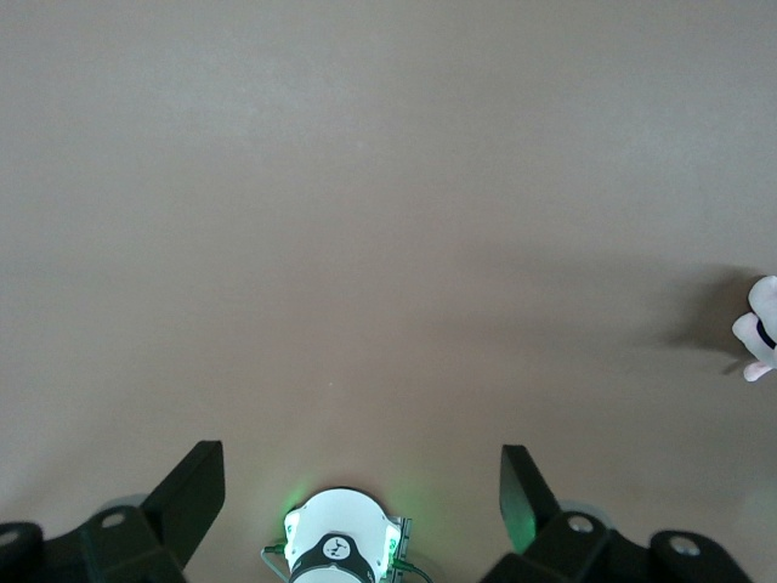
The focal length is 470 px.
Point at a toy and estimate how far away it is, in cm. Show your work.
Position in the image: (754, 328)
Edges: (754, 286), (754, 380)
Size in the image = 380 - 286 = 94 px
Physical size: about 12.8 cm
Depth = focal length * physical size / size in the image = 470 * 12.8 / 94 = 64.0 cm
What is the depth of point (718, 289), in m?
0.616
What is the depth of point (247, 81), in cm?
57.9
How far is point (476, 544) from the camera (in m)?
0.740
